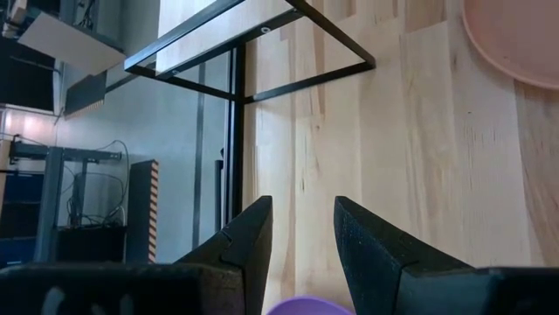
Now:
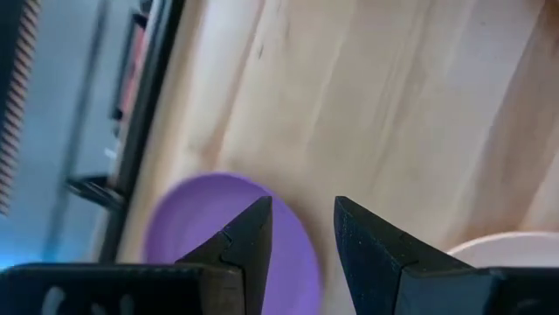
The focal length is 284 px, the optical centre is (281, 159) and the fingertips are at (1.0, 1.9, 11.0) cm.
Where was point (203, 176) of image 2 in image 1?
[287, 301]
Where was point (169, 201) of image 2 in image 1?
out of view
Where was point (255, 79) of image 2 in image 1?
[305, 208]
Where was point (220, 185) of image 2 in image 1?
[302, 308]
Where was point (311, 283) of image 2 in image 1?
out of view
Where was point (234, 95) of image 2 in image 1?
[293, 225]
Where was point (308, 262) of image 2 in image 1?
out of view
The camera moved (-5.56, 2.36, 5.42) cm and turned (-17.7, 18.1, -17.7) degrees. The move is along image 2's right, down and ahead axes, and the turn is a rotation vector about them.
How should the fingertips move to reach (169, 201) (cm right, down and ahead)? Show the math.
In image 1: out of view, so can't triangulate
Estimated depth ~ 29.6 cm
Right of the camera = (x - centre x) * depth / focal length = (169 - 281) * 29.6 / 284 = -11.7 cm
Down from the camera = (y - centre y) * depth / focal length = (201 - 159) * 29.6 / 284 = 4.4 cm
From the fingertips = (right, down, depth) - fingertips = (-11.7, 4.4, 29.6) - (1.0, 1.9, 11.0) = (-12.7, 2.5, 18.6) cm
Would closing now pinch that exact spot? no
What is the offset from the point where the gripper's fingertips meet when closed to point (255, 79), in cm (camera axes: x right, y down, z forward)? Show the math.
In image 1: (305, 208)
Lens distortion: small
With the camera's turn undone = (305, 208) rotated by (17.7, -18.1, 17.7) degrees = (212, 111)
Disparity in x = 212 - 255 = -43 px
Pixels from centre = 212 - 281 = -69 px
Depth = (focal length * move right - pixels from centre * move ahead) / disparity = (284 * (-5.56) - (-69) * 5.42) / (-43) = (-1579.04 - (-373.98)) / (-43) = -1205.06 / (-43) = 28.0 cm
Right of the camera = (x - centre x) * depth / focal length = (255 - 281) * 28.0 / 284 = -2.6 cm
Down from the camera = (y - centre y) * depth / focal length = (79 - 159) * 28.0 / 284 = -7.9 cm
From the fingertips = (right, down, depth) - fingertips = (-2.6, -7.9, 28.0) - (1.0, 1.9, 11.0) = (-3.6, -9.8, 17.0) cm
Would closing now pinch that exact spot? no
